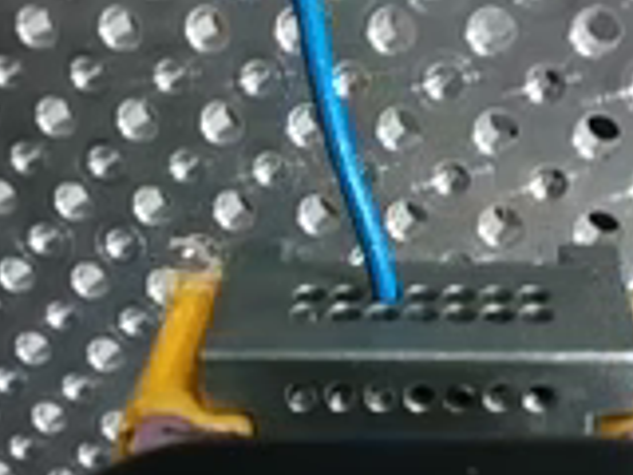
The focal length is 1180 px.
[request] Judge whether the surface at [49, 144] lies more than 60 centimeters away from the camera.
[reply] no
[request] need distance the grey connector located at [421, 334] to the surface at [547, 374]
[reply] 1.3 centimeters
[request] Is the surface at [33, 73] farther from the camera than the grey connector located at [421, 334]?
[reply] yes
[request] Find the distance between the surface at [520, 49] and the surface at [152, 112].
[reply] 8.3 centimeters
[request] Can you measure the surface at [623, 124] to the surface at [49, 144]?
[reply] 12.8 centimeters
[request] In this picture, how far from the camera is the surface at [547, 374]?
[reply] 11.1 centimeters
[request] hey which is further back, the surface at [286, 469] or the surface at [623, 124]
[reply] the surface at [623, 124]
